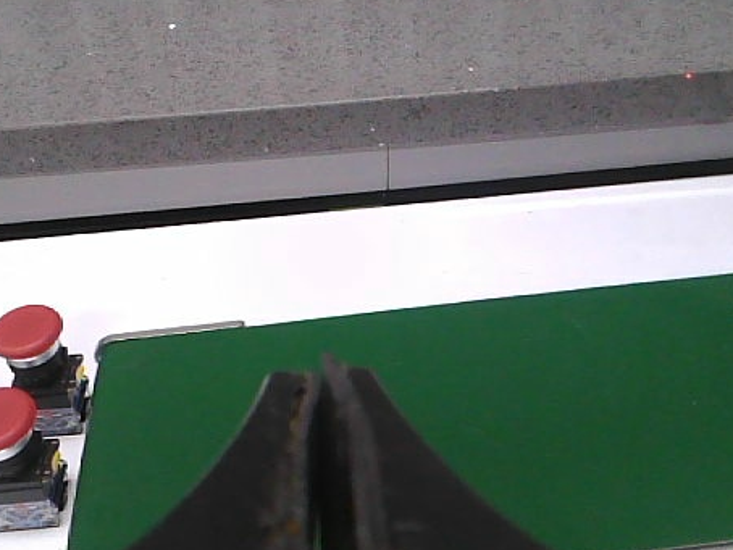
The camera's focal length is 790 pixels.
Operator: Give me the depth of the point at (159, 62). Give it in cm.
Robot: around 60.2 cm
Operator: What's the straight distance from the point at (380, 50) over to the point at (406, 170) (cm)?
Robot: around 9.6 cm
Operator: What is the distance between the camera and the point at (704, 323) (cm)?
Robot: around 41.8 cm
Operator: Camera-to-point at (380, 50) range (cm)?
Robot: around 60.9 cm
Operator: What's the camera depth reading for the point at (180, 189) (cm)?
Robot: around 59.2 cm
